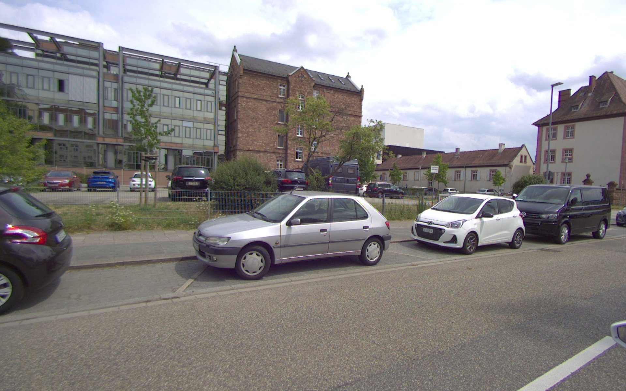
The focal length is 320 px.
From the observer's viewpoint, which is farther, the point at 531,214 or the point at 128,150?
the point at 128,150

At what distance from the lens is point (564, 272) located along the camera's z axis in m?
6.31

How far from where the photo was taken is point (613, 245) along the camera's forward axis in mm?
9892

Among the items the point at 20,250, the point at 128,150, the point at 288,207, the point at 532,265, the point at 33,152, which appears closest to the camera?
the point at 20,250

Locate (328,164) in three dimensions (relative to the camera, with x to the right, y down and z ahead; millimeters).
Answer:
(702, -1767, 17836)

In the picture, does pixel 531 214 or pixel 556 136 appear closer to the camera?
pixel 531 214

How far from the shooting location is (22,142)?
993 centimetres

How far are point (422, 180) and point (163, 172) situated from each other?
170ft

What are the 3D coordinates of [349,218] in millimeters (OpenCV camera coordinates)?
(670, 397, 6311)

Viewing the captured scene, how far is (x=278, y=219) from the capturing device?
18.5 ft

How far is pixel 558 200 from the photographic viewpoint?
422 inches

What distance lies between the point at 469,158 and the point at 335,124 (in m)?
56.0

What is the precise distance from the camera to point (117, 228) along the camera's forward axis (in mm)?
8590

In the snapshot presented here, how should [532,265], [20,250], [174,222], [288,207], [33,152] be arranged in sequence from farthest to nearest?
[33,152] > [174,222] > [532,265] > [288,207] > [20,250]

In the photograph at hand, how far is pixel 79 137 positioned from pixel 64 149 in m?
2.12

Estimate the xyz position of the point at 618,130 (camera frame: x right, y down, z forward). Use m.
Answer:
(39.44, -8.47, 41.72)

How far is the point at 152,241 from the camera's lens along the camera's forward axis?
23.6 feet

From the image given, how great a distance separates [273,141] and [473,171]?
3776 cm

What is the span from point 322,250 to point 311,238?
440mm

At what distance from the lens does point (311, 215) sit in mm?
6473

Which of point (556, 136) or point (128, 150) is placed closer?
point (128, 150)

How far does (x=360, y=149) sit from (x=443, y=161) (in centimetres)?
5238

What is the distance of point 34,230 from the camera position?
3.96 meters
